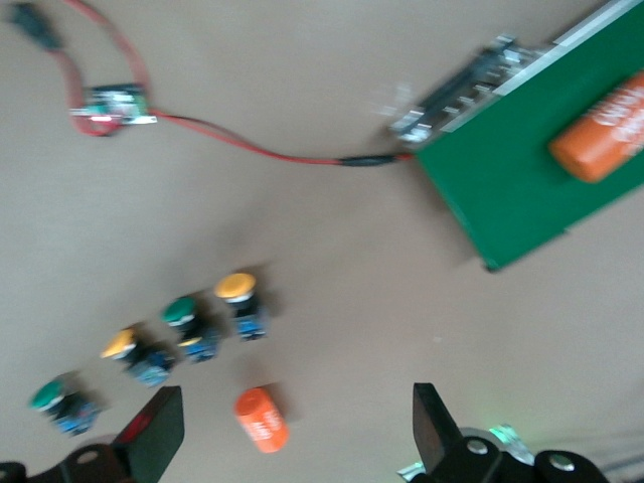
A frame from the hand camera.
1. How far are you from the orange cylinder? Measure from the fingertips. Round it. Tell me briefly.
Distance is 39 cm.
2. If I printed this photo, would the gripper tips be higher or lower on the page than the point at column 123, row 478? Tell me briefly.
The gripper tips are higher in the photo.
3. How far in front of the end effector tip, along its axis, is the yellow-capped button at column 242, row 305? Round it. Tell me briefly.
27 cm along the approach axis.
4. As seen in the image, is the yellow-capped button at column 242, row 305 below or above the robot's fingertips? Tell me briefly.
In the image, the yellow-capped button at column 242, row 305 is above the robot's fingertips.
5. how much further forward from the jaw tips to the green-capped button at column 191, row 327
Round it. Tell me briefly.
29 cm ahead.
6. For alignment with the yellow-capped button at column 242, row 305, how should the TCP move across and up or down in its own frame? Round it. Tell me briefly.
Go 8 cm to the left and 3 cm down.
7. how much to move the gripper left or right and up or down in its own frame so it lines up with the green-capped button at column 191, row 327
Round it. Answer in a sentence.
Move the gripper 15 cm to the left and 6 cm down.
